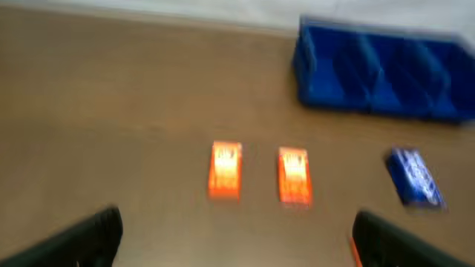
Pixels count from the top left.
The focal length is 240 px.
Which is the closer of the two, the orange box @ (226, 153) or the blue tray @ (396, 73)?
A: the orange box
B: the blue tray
A
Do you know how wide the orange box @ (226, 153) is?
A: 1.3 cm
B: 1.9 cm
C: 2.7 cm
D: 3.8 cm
D
